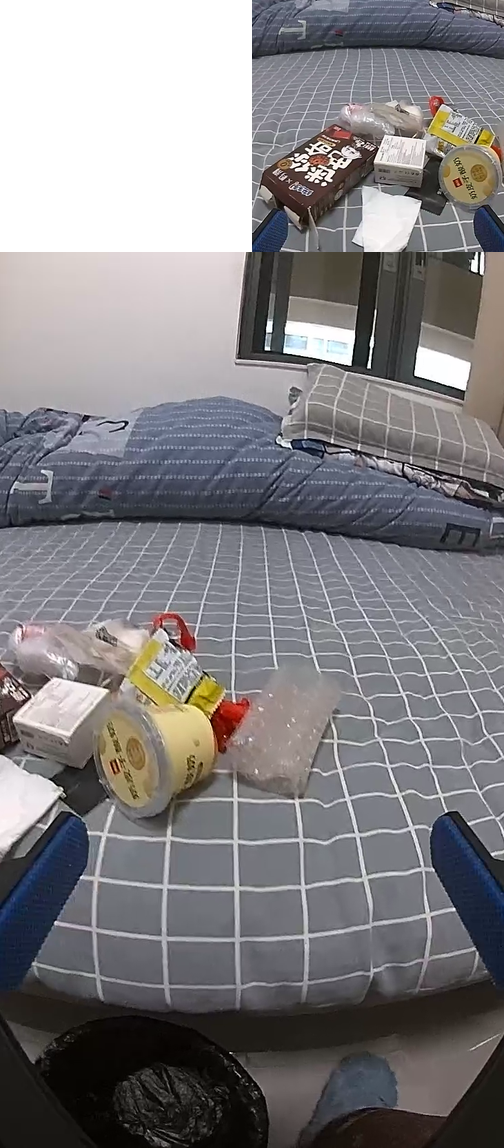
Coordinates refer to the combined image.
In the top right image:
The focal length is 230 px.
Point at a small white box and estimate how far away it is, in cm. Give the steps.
Position in the image: (400, 159)
Endpoints: (374, 158), (424, 164)
Size in the image = sqrt((424 - 374)^2 + (164 - 158)^2) = 50 px
Real size: about 7.0 cm
Depth = focal length * real size / size in the image = 230 * 7.0 / 50 = 32.2 cm
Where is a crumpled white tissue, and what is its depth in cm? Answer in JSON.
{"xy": [387, 226], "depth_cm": 26.9}
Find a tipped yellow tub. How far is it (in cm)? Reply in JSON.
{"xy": [469, 177], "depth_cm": 28.0}
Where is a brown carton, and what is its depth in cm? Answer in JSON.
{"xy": [316, 170], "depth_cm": 28.9}
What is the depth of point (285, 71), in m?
0.744
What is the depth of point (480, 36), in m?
0.875
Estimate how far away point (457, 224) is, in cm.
27.1
